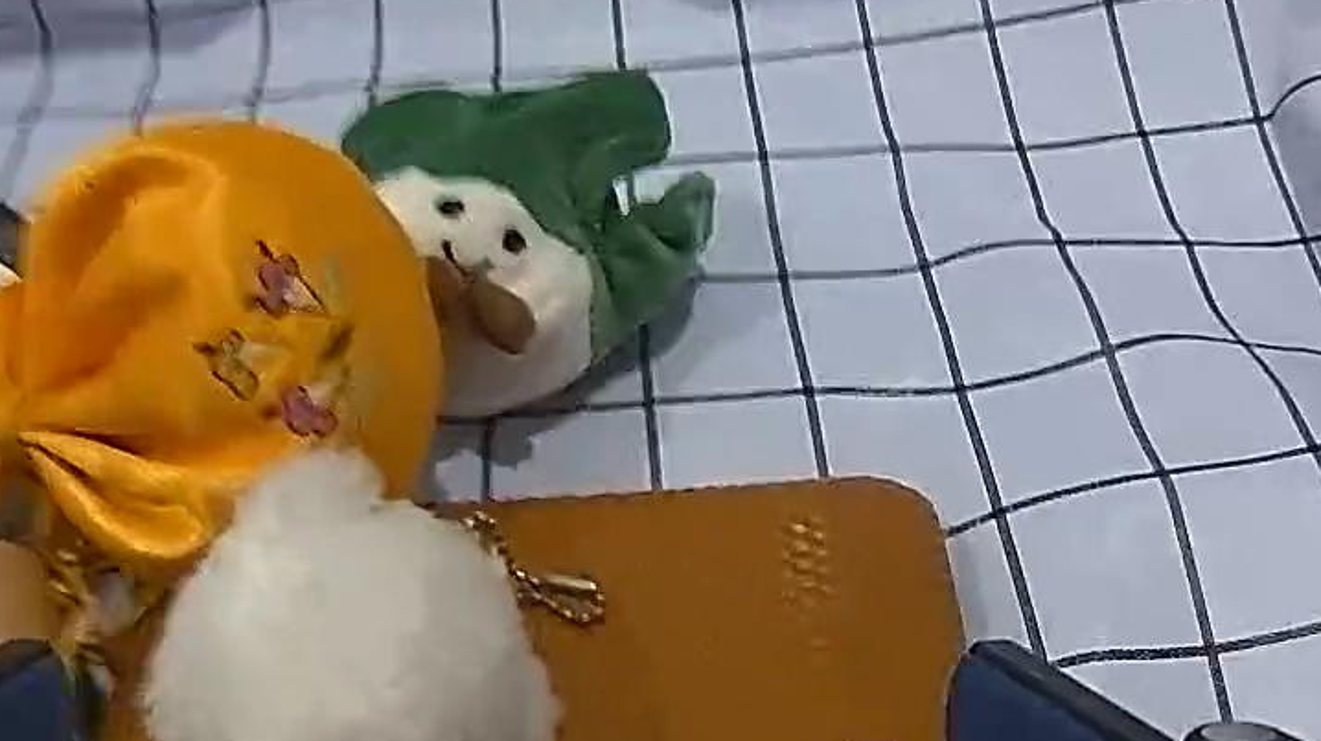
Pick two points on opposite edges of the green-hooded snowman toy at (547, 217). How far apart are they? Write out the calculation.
Actual size ≈ 5.9 cm
Edges: (499, 94), (603, 357)
Apparent size = √((603 - 499)² + (357 - 94)²) = 283 px
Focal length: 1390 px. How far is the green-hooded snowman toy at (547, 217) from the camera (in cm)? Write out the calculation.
Distance = focal length · actual size / apparent size = 1390 · 5.9 / 283 = 29.0 cm
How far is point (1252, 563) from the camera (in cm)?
23.8
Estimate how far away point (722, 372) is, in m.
0.30
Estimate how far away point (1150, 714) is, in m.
0.22
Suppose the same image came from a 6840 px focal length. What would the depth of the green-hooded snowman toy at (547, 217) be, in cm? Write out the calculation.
Distance = focal length · actual size / apparent size = 6840 · 5.9 / 283 = 142.6 cm
